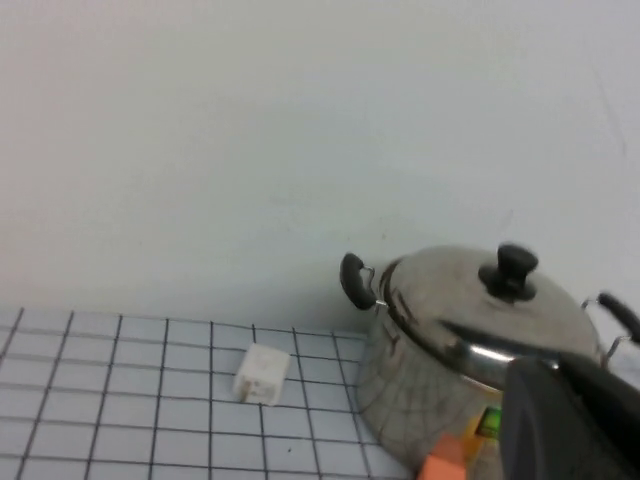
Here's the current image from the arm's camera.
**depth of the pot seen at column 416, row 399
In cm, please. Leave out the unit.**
53.5

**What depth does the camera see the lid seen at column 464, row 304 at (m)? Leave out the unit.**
0.526

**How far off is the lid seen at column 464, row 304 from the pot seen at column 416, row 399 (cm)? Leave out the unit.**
9.4

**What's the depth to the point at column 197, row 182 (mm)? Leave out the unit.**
615

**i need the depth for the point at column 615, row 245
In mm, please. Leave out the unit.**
751

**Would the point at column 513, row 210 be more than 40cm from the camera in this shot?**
yes

